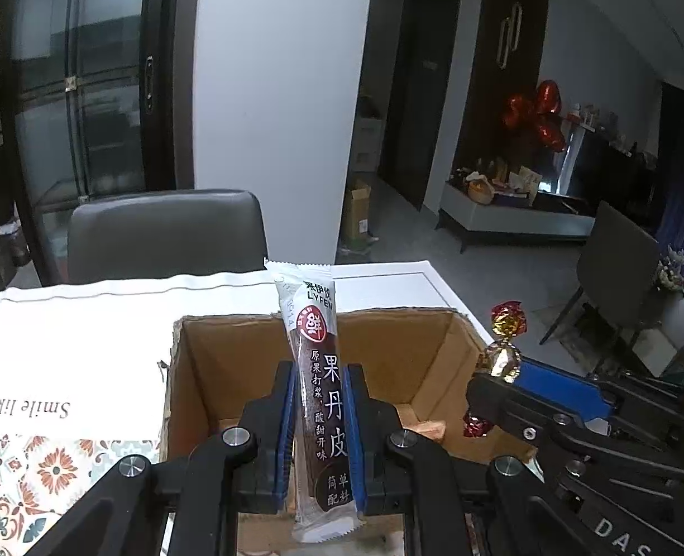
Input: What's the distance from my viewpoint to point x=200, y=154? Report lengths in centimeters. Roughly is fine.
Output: 110 centimeters
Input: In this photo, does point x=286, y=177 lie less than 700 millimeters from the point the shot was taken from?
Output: No
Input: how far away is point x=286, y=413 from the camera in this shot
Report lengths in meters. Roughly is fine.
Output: 0.09 meters
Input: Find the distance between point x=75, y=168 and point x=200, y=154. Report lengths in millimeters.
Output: 565 millimeters
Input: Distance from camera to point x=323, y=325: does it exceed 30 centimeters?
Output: No
